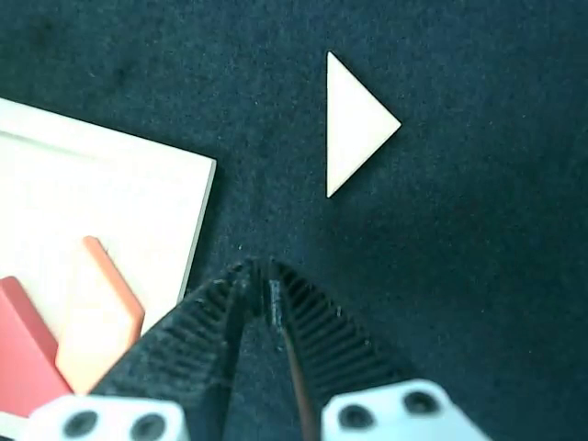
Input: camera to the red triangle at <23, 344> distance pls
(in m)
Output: 0.154 meters
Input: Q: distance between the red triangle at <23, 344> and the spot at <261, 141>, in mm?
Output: 115 millimeters
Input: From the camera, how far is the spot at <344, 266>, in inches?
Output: 6.1 inches
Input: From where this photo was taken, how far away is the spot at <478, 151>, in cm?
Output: 14.9 centimeters
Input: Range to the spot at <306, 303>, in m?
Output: 0.109 meters
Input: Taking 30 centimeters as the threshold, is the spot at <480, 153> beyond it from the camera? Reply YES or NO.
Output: NO
